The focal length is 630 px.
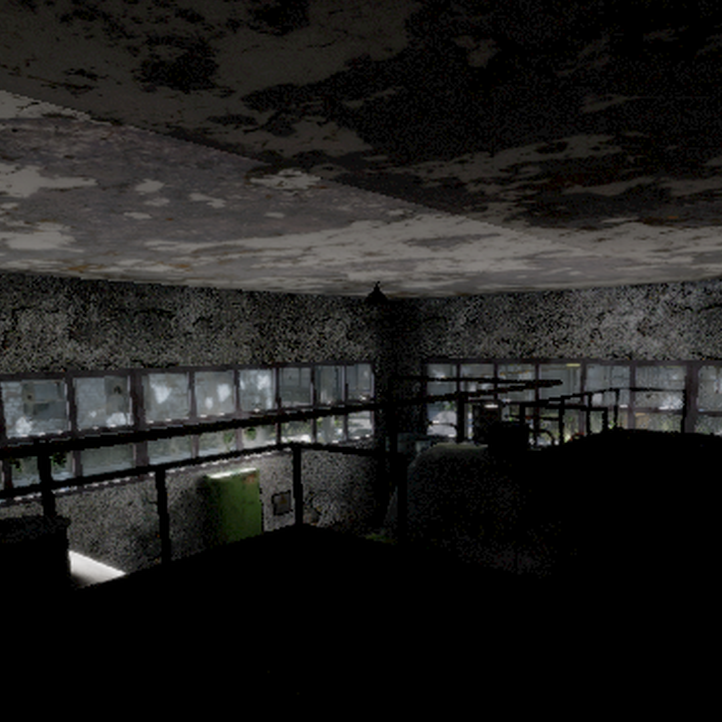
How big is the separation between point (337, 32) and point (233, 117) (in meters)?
1.26

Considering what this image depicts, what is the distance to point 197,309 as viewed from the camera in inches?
599

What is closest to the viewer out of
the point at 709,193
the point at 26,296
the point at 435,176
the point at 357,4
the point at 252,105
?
the point at 357,4

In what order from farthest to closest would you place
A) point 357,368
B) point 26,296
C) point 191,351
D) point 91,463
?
point 357,368 > point 91,463 > point 191,351 > point 26,296

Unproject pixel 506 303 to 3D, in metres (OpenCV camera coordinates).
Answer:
(4.13, -1.52, 18.01)

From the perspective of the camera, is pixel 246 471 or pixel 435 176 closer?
pixel 435 176

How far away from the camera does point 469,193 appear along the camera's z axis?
6.12m

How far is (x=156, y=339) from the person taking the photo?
1440 cm

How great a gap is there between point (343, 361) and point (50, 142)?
567 inches

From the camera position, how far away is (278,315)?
17025 mm

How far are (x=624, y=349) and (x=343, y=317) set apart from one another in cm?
785

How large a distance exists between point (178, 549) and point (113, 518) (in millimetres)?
1837

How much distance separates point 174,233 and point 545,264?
6.47m

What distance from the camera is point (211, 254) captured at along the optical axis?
10.0 meters

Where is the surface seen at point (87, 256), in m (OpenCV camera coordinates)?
(-4.13, -1.50, 10.18)

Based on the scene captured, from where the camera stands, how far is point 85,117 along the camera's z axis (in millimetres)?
4175

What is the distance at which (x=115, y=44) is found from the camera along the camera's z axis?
3.22 m

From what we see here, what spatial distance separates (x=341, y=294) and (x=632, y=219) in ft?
35.8

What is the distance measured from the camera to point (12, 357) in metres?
12.2

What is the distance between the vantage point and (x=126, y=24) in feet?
9.97

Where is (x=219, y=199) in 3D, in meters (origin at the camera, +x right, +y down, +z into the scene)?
(-1.33, -1.48, 6.37)

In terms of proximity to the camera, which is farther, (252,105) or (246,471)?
(246,471)

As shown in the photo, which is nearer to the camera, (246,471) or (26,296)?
(26,296)
